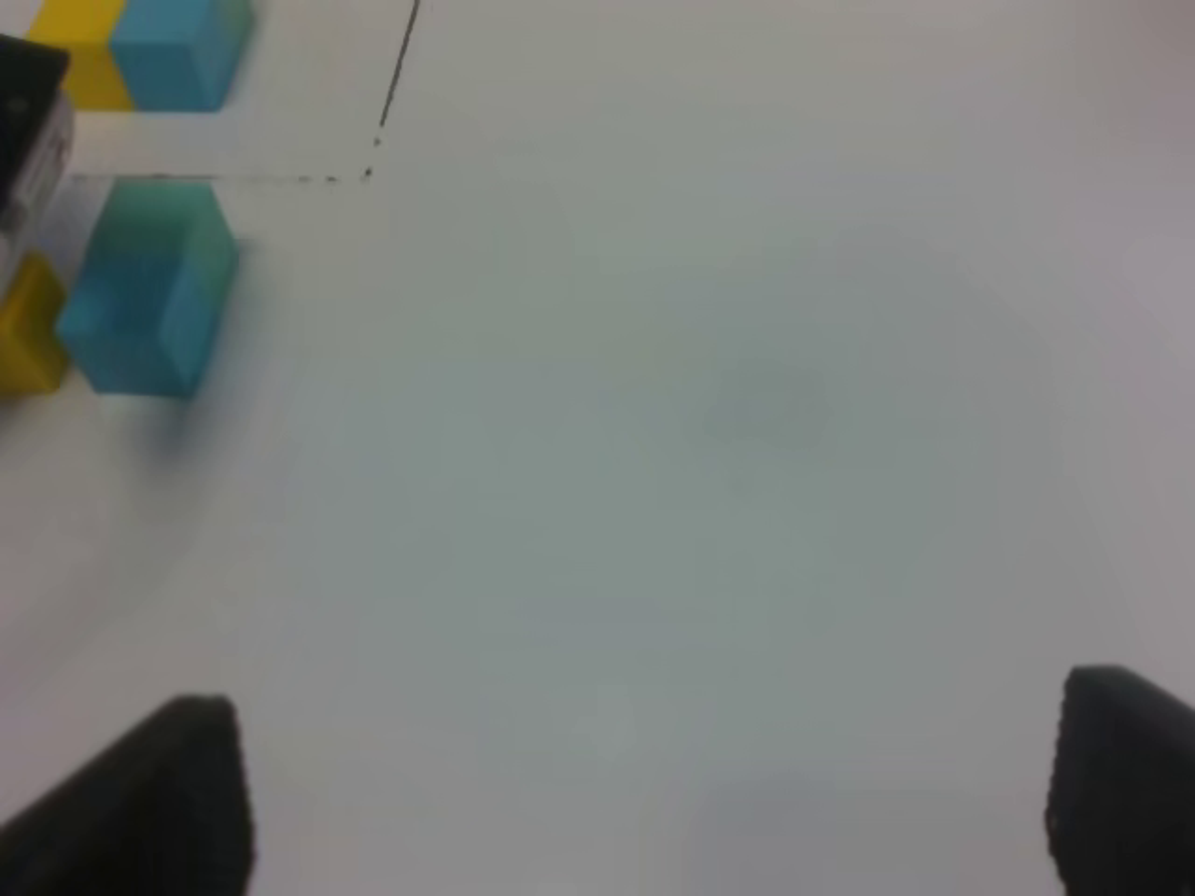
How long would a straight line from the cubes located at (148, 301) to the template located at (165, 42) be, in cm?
15.5 centimetres
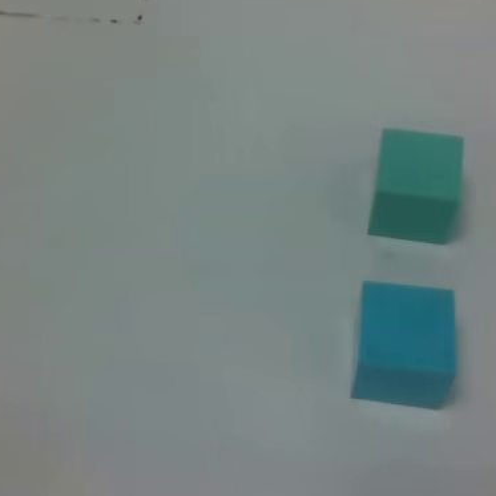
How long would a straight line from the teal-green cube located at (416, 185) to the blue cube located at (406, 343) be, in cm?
8.4 centimetres
